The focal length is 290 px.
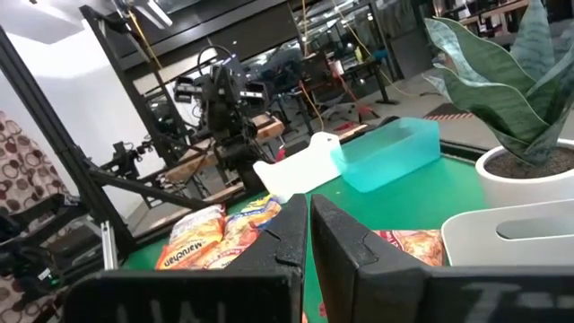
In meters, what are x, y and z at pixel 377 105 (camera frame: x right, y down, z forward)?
(1.506, -0.899, 4.826)

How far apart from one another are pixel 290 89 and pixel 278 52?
0.597m

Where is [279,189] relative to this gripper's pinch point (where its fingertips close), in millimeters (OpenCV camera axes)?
(-23, 41, 480)

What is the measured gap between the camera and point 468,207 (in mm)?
382

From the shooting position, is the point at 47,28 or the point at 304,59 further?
the point at 304,59

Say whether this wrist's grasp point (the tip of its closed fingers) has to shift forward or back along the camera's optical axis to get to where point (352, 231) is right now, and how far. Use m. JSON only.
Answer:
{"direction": "back", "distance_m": 0.034}

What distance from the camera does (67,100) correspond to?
9.793ft

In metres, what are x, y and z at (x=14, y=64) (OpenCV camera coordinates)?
(-0.563, -0.199, 0.605)

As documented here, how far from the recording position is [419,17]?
501.0 cm

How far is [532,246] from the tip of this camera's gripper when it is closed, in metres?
0.235

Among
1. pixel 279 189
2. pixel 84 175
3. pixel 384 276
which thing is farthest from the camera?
pixel 84 175

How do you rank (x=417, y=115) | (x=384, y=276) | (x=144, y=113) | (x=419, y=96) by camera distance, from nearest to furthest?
(x=384, y=276), (x=144, y=113), (x=417, y=115), (x=419, y=96)

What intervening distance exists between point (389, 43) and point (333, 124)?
1778mm

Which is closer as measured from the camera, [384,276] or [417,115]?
[384,276]

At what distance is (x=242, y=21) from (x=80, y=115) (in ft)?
8.878

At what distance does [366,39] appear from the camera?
4.875 m

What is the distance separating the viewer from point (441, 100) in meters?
3.639

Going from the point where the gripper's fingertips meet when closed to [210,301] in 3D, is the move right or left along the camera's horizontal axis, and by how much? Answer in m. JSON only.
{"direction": "left", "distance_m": 0.020}

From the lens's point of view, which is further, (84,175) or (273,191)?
(84,175)

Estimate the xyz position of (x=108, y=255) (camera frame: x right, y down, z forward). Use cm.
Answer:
(-40.9, 21.9, 66.9)

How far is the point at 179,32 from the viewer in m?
4.479

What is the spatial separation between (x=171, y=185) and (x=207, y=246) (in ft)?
4.689

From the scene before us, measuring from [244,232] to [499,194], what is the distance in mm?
366

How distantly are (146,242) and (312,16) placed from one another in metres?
4.713

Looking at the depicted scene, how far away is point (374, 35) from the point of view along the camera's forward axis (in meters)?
4.887

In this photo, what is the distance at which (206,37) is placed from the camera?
4537 mm

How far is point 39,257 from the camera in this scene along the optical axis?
74.7 centimetres
